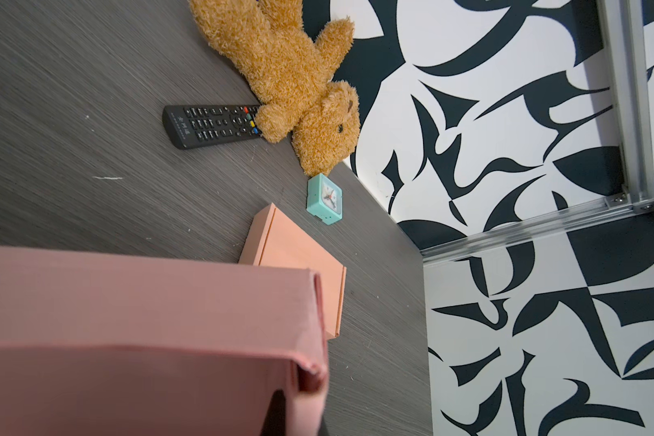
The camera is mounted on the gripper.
For it to be horizontally centred in the picture, the black remote would have to travel to the right.
Relative to the orange box at 279,246, the gripper is on the right.
In this shot, the vertical image direction of the orange box at 279,246 with respect to the black remote is down.
